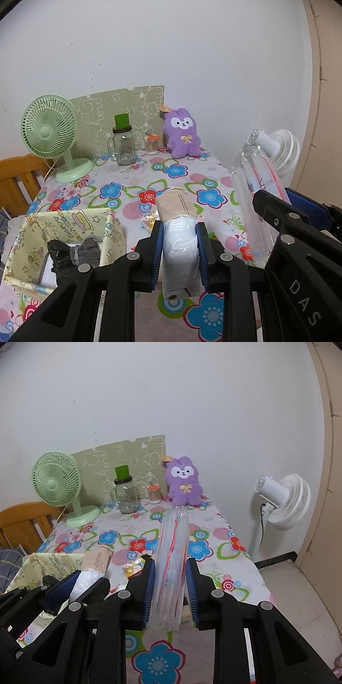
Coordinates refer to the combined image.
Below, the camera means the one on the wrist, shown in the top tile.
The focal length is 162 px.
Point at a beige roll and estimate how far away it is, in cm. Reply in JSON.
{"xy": [174, 206], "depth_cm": 12.4}
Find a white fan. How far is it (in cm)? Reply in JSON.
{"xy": [278, 149], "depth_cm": 67.9}
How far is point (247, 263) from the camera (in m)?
0.254
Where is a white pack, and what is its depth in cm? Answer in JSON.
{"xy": [180, 252], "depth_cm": 9.5}
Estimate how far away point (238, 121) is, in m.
0.771
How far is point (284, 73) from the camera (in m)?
0.654
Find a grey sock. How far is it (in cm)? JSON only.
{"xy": [87, 252], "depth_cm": 22.9}
